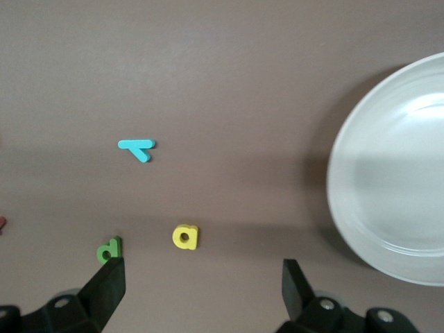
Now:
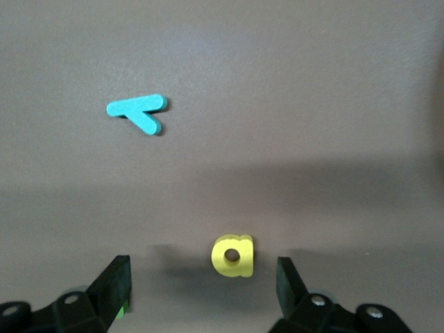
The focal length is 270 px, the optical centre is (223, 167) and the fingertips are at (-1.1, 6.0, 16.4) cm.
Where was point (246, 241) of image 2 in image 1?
[193, 230]
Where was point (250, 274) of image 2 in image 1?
[194, 248]
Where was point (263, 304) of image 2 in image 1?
[201, 266]
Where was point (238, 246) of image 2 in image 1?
[188, 232]
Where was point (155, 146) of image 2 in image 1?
[145, 168]
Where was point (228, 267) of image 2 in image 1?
[181, 243]
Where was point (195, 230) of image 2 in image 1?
[165, 219]
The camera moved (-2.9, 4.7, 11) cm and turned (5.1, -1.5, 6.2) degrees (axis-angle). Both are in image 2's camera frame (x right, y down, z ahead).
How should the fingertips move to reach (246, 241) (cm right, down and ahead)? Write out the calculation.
Match in image 1: (193, 230)
Lens distortion: small
With the camera's turn undone = (193, 230) rotated by (-5.1, 1.5, -6.2) degrees = (208, 258)
Parallax in x = 208 - 246 = -38 px
Pixels from centre = 208 - 223 = -15 px
Depth = (focal length * move right - pixels from centre * move ahead) / parallax = (270 * (-2.9) - (-15) * 11) / (-38) = (-783 - (-165)) / (-38) = -618 / (-38) = 16.3 cm
Right of the camera = (x - centre x) * depth / focal length = (246 - 223) * 16.3 / 270 = 1.4 cm
Down from the camera = (y - centre y) * depth / focal length = (241 - 167) * 16.3 / 270 = 4.5 cm
Offset = (right, down, depth) - fingertips = (1.4, 4.5, 16.3) - (-1.1, 6.0, 16.4) = (2.5, -1.5, -0.1) cm
Between the fingers? maybe
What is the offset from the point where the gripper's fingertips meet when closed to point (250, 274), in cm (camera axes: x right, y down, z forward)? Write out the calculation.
Match in image 1: (194, 248)
Lens distortion: small
With the camera's turn undone = (194, 248) rotated by (-5.1, 1.5, -6.2) degrees = (211, 277)
Parallax in x = 211 - 250 = -39 px
Pixels from centre = 211 - 223 = -12 px
Depth = (focal length * move right - pixels from centre * move ahead) / parallax = (270 * (-2.9) - (-12) * 11) / (-39) = (-783 - (-132)) / (-39) = -651 / (-39) = 16.7 cm
Right of the camera = (x - centre x) * depth / focal length = (250 - 223) * 16.7 / 270 = 1.7 cm
Down from the camera = (y - centre y) * depth / focal length = (274 - 167) * 16.7 / 270 = 6.6 cm
Offset = (right, down, depth) - fingertips = (1.7, 6.6, 16.7) - (-1.1, 6.0, 16.4) = (2.8, 0.6, 0.3) cm
Between the fingers? maybe
